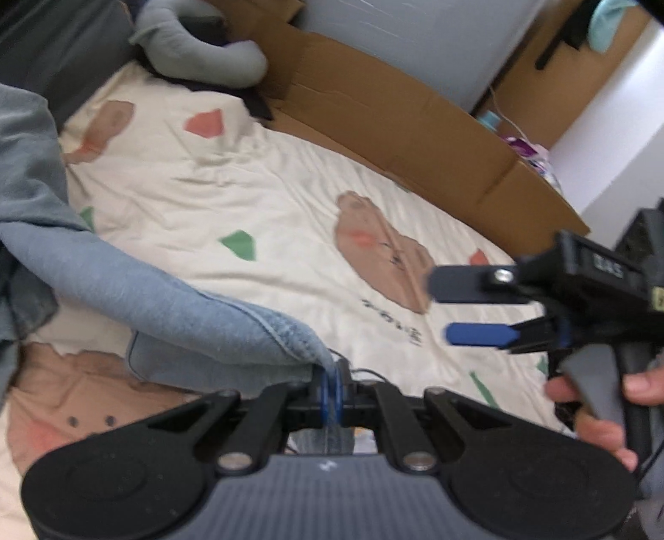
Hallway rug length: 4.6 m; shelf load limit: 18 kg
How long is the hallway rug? The hallway rug is listed as 4.6 m long.
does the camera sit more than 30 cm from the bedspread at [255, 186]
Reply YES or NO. YES
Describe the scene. A black gripper holds part of a light blue denim garment above a cream sheet printed with brown cartoon shapes. A grey curved pillow and brown cardboard are behind it, and a hand holds another black gripper device at the right.
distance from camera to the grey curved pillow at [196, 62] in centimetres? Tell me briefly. It's 43.2 cm away.
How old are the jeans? Can't tell from the photo.
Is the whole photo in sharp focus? No, parts of it look soft or blurry, such as the gripper at the right.
